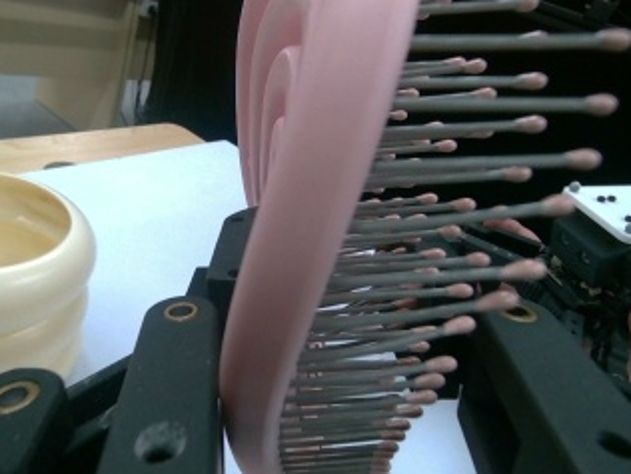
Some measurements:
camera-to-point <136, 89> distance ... 1820 mm
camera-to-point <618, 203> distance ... 267 mm
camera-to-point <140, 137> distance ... 583 mm
